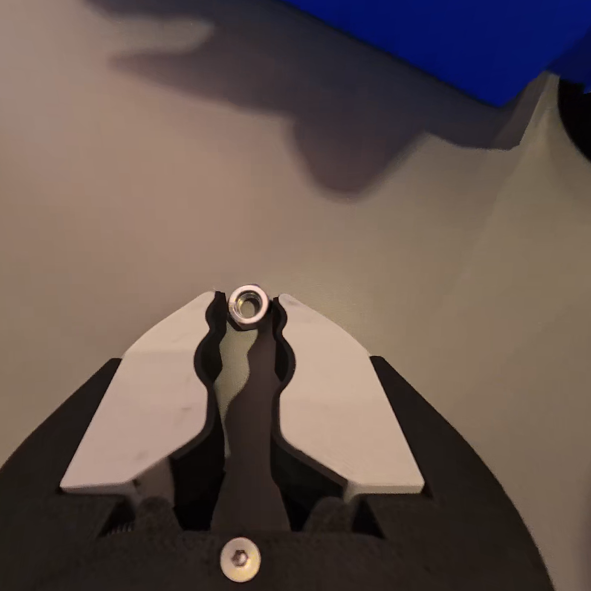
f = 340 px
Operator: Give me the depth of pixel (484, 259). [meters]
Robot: Its depth is about 0.17 meters.
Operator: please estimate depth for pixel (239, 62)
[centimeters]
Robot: 17 centimeters from the camera.
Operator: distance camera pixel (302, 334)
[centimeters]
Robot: Estimated at 10 centimeters.
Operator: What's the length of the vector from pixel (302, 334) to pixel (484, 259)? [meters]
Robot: roughly 0.11 meters
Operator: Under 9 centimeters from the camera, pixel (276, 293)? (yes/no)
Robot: no
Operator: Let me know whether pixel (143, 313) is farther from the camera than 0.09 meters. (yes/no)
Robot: yes
